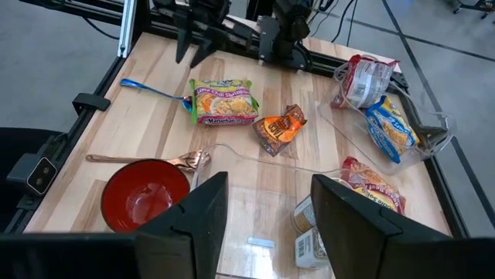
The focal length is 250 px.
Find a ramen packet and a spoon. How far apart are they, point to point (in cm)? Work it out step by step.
Ramen packet: pixel (226, 105), depth: about 49.7 cm
Spoon: pixel (126, 82), depth: about 51.7 cm
Difference in the image plane: about 21.5 cm
Depth difference = 51.7 - 49.7 = 2.0 cm
Distance = sqrt(difference in the image plane^2 + depth difference^2) = sqrt(21.5^2 + 2.0^2) = 21.6 cm
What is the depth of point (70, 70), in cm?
159.8
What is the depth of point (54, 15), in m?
1.853
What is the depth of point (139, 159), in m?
0.437
